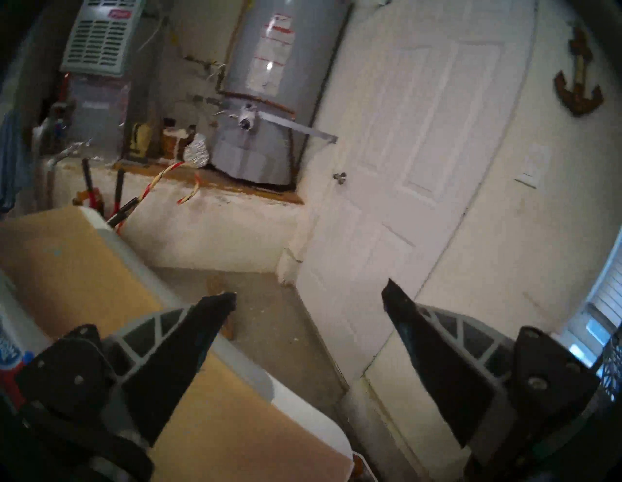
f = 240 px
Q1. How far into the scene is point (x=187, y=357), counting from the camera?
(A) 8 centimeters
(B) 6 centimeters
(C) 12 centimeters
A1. A

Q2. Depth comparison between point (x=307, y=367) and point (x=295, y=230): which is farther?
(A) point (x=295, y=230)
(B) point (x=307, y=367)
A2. A

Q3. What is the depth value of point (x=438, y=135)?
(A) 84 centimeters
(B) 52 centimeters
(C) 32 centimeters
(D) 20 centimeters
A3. A

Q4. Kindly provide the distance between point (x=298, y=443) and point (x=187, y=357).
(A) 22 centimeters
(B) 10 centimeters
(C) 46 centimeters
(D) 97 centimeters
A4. A

